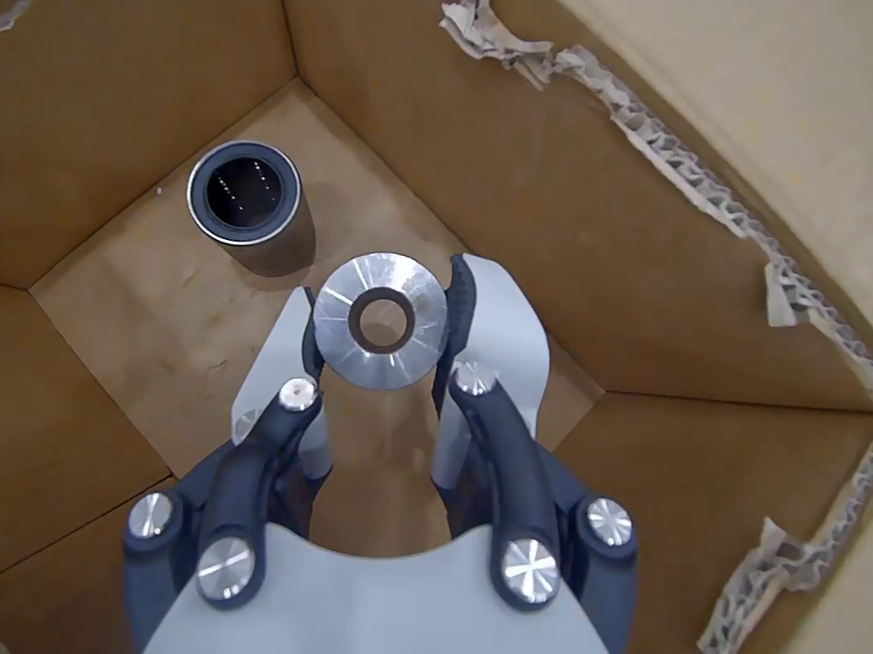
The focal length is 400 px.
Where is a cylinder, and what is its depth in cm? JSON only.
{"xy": [246, 194], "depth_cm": 20.1}
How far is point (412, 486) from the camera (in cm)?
22.4
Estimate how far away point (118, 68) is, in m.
0.174
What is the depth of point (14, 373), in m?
0.175
